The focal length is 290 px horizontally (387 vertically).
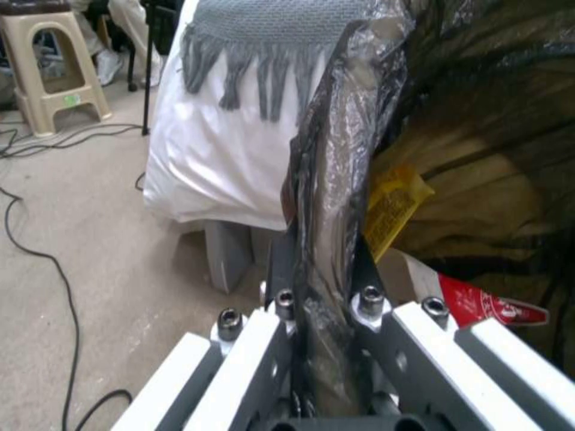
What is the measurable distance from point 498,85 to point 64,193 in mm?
1307

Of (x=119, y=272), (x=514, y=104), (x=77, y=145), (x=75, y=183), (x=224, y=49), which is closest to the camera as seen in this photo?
(x=514, y=104)

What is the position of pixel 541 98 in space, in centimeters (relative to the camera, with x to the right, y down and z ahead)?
(13.9, -4.9, 15.9)

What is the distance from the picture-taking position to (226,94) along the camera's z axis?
1.674ft

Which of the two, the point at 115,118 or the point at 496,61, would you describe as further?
the point at 115,118

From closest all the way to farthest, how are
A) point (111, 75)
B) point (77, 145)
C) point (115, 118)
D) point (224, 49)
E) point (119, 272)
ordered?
point (224, 49)
point (119, 272)
point (77, 145)
point (115, 118)
point (111, 75)

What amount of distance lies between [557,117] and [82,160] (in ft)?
4.92

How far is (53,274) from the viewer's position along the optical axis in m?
0.80

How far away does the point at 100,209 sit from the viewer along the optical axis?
3.301 ft

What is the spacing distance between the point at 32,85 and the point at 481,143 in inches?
69.90

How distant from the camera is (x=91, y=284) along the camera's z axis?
0.78 metres

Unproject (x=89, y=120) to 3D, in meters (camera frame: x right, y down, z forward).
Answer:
(-1.052, -0.389, 1.547)

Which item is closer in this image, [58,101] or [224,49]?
[224,49]

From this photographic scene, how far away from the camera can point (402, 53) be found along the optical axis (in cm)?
12.5

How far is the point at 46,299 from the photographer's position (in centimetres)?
73.9

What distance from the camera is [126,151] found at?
4.298ft

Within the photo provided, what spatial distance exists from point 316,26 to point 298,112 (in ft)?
0.32

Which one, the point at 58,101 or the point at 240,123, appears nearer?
the point at 240,123

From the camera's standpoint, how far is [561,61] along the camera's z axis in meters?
0.14

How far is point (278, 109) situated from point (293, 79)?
43 millimetres

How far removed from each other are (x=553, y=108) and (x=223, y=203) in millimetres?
514

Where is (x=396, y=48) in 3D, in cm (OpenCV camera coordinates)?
(4.6, -5.4, 12.3)

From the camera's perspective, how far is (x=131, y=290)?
76.6 cm
